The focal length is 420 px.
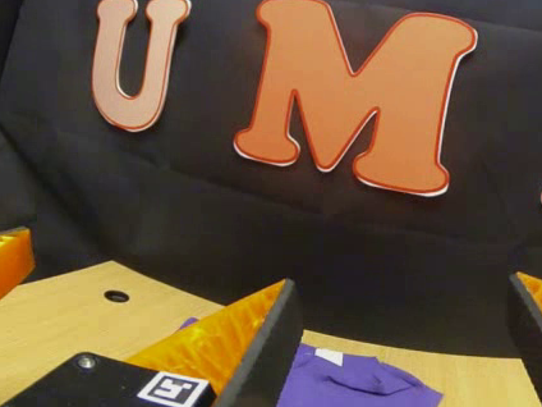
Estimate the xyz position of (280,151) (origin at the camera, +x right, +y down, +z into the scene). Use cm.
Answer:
(1.5, -9.2, 64.8)

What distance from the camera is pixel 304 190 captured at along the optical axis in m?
0.66

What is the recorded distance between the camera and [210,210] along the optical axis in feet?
2.50

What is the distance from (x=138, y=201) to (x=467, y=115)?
2.132 ft

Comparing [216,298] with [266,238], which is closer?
[266,238]

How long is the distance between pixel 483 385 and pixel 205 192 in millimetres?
639

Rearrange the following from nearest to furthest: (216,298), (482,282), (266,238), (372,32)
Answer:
1. (372,32)
2. (482,282)
3. (266,238)
4. (216,298)

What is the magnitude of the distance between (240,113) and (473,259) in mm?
469

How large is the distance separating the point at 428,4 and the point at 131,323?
2.603 ft

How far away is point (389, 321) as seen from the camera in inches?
29.00

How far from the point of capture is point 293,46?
58.4 cm

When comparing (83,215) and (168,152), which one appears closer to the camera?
(168,152)

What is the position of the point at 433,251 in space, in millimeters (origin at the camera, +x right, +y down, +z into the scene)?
(257, 97, 629)

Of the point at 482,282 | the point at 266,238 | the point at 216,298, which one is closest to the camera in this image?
the point at 482,282

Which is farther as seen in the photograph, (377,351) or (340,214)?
(377,351)

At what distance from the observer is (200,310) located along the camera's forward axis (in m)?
0.82

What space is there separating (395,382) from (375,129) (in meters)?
0.48

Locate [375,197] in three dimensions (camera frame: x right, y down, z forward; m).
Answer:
(0.160, -0.008, 0.622)

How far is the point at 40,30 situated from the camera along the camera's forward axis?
0.77m

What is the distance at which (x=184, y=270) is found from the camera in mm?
857

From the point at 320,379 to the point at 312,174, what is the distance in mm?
386

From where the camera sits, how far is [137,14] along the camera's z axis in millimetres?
714

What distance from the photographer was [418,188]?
1.925 ft
